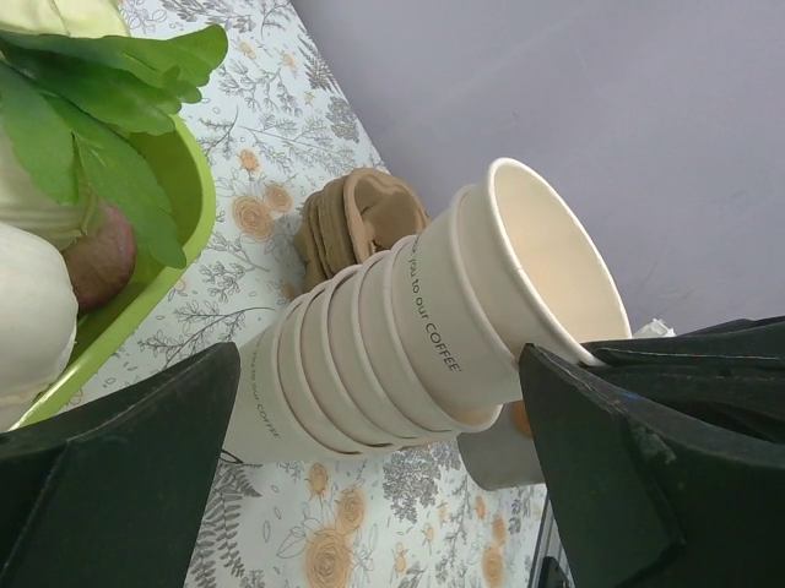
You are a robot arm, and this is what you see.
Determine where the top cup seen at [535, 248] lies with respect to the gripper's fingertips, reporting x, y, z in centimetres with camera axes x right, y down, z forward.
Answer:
(6.7, -4.0, 5.8)
